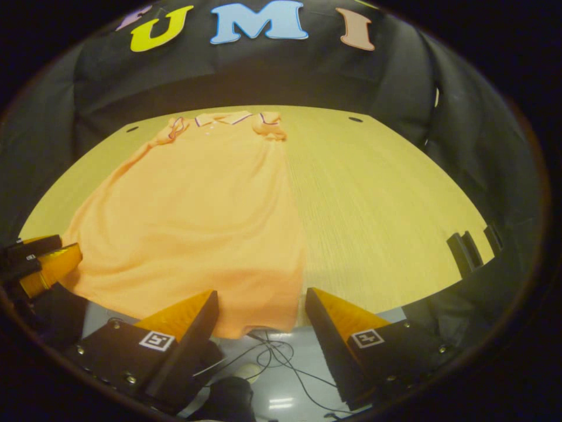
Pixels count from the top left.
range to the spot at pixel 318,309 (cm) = 11
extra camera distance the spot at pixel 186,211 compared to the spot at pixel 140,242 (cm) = 4
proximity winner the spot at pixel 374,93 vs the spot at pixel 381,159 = spot at pixel 381,159
